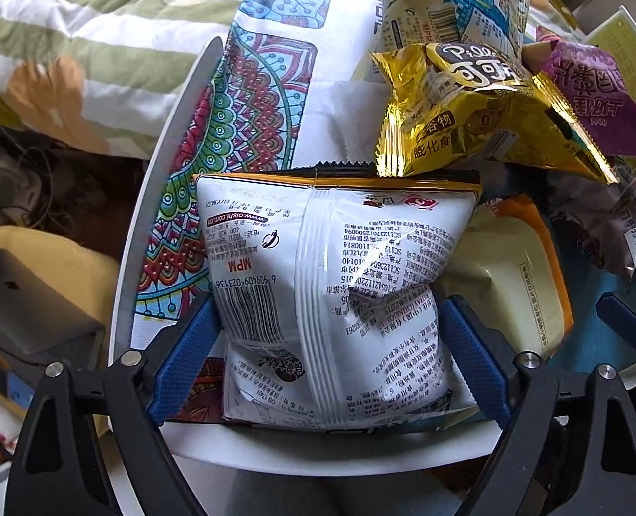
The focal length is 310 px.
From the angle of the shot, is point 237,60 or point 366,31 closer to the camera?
point 237,60

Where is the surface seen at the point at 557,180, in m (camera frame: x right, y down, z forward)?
(0.158, -0.045, 0.151)

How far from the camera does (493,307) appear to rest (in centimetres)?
11.3

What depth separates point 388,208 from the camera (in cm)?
9.4

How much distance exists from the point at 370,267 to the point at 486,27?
148 mm

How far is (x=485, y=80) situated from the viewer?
83 mm

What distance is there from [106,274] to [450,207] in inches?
22.83

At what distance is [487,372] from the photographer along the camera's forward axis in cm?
7.0

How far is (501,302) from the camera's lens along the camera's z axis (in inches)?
4.37

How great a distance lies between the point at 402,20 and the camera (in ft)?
0.419

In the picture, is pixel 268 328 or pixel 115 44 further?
pixel 115 44

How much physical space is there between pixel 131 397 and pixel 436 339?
3.59 inches

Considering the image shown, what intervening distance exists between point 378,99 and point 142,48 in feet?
1.412

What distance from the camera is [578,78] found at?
4.24 inches

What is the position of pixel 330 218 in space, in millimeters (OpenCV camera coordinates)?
(4, -12, 90)

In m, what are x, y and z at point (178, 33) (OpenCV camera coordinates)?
(-0.224, -0.333, 0.340)

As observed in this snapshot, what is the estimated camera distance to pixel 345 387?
0.085 metres

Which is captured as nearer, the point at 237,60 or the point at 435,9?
the point at 435,9

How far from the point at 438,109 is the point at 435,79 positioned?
0.016 m

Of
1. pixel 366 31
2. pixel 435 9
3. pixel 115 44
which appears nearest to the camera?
pixel 435 9

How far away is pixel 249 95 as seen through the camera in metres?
0.153

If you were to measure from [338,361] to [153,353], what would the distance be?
0.173 ft

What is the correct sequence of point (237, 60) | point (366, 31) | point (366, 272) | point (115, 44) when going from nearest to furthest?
point (366, 272), point (237, 60), point (366, 31), point (115, 44)
